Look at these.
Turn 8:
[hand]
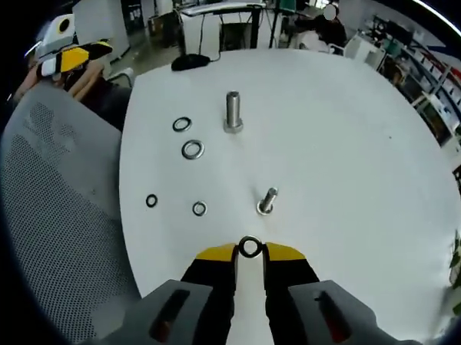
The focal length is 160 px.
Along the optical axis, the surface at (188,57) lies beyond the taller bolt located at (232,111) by 0.14 m.
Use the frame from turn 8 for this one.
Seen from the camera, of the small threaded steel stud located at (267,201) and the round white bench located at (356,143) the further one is the round white bench.
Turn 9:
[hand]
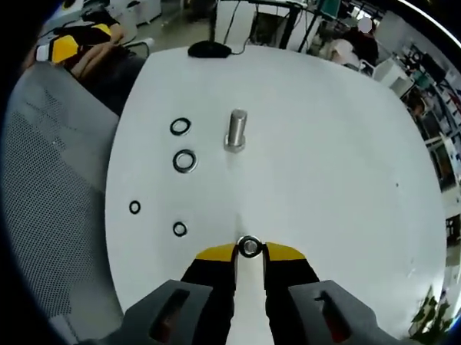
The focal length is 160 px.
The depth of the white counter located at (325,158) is 0.24 m.
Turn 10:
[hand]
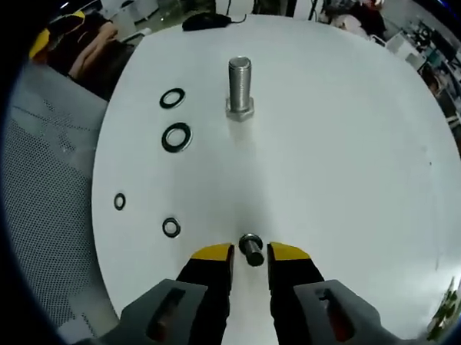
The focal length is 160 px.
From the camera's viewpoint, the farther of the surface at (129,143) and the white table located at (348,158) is the surface at (129,143).
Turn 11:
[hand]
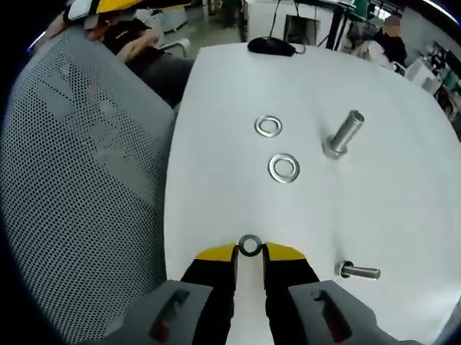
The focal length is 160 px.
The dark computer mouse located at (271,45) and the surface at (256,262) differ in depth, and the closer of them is the surface at (256,262).
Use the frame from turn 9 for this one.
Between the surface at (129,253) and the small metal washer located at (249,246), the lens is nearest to the small metal washer located at (249,246).
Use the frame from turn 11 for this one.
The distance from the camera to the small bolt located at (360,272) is 0.09 m.
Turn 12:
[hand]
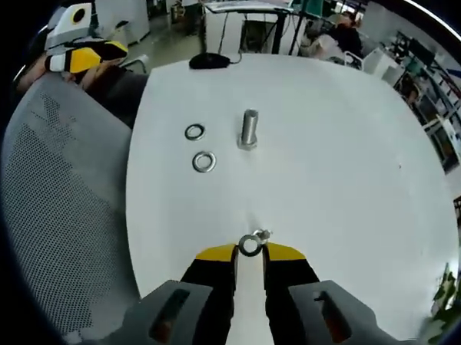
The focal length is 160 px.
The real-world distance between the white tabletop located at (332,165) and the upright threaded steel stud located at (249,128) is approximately 0.16 m.
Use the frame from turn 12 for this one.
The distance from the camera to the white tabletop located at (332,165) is 0.25 m.
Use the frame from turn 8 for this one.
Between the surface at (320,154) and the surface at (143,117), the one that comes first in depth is the surface at (320,154).
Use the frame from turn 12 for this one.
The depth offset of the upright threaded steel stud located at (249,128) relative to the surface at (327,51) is -1.10 m.
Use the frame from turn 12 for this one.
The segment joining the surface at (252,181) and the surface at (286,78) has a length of 0.32 m.
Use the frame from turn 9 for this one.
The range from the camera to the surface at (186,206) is 0.20 m.
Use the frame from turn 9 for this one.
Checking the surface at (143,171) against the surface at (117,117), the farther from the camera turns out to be the surface at (117,117).
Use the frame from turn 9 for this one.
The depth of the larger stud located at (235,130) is 0.20 m.
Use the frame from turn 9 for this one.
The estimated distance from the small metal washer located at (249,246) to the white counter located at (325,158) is 0.21 m.
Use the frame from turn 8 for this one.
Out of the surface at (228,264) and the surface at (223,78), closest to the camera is the surface at (228,264).
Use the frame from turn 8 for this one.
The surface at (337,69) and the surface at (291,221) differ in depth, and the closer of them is the surface at (291,221).
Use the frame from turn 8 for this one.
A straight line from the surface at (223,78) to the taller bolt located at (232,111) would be 0.19 m long.
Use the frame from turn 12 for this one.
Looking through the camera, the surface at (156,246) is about 0.19 m away.
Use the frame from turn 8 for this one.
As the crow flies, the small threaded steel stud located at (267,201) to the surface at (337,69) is 0.61 m.
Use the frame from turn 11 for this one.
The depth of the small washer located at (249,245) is 0.15 m.
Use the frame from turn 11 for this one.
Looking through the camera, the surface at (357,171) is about 0.16 m away.
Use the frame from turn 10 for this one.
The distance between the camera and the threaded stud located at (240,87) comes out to 0.13 m.
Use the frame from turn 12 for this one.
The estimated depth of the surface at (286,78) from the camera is 0.36 m.
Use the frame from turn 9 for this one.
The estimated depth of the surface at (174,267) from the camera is 0.17 m.
